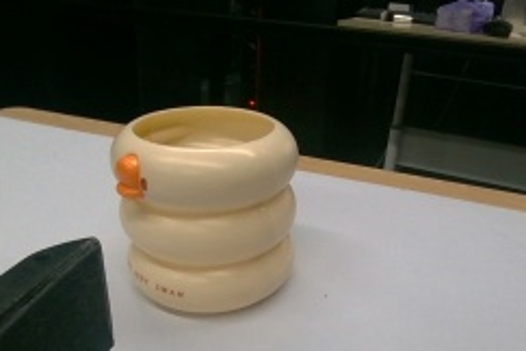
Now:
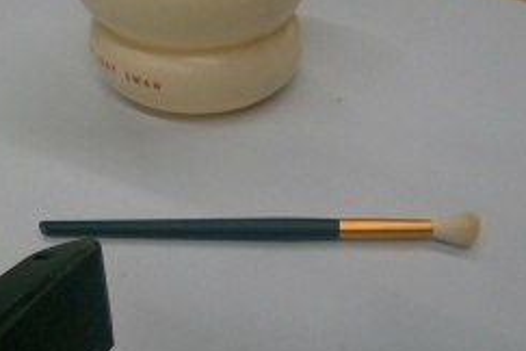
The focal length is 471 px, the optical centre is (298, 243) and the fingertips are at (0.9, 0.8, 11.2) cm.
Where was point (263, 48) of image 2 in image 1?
[262, 262]
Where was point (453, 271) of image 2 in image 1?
out of view
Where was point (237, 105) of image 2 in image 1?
[243, 304]
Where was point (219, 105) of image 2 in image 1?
[229, 305]
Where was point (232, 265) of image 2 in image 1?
out of view
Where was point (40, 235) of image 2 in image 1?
out of view
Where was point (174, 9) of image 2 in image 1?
[197, 242]
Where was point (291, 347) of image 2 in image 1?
out of view
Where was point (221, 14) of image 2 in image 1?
[232, 242]
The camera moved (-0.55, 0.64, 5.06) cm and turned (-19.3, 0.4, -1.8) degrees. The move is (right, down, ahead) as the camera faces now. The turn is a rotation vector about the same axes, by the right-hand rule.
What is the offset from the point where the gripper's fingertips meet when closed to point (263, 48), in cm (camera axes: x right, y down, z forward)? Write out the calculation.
In image 1: (262, 262)
Lens distortion: small
With the camera's turn undone = (262, 262) rotated by (19.3, -0.4, 1.8) degrees = (259, 98)
Disparity in y = 98 - 48 = 50 px
Pixels from centre = 98 - 243 = -145 px
Depth = (focal length * move down - pixels from centre * move ahead) / disparity = (471 * 0.64 - (-145) * 5.06) / 50 = (301.44 - (-733.7)) / 50 = 1035.14 / 50 = 20.7 cm
Right of the camera = (x - centre x) * depth / focal length = (263 - 298) * 20.7 / 471 = -1.5 cm
Down from the camera = (y - centre y) * depth / focal length = (48 - 243) * 20.7 / 471 = -8.6 cm
Offset = (right, down, depth) - fingertips = (-1.5, -8.6, 20.7) - (0.9, 0.8, 11.2) = (-2.4, -9.4, 9.5) cm
If I closed now, would that point be between the fingertips? no
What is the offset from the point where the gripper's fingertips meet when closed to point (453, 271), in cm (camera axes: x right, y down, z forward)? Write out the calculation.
In image 1: out of view, so can't triangulate
Depth by eye ~ 17.1 cm
Right of the camera = (x - centre x) * depth / focal length = (453 - 298) * 17.1 / 471 = 5.6 cm
Down from the camera = (y - centre y) * depth / focal length = (271 - 243) * 17.1 / 471 = 1.0 cm
Offset = (right, down, depth) - fingertips = (5.6, 1.0, 17.1) - (0.9, 0.8, 11.2) = (4.7, 0.2, 5.9) cm
If I closed now, would that point be between the fingertips? no
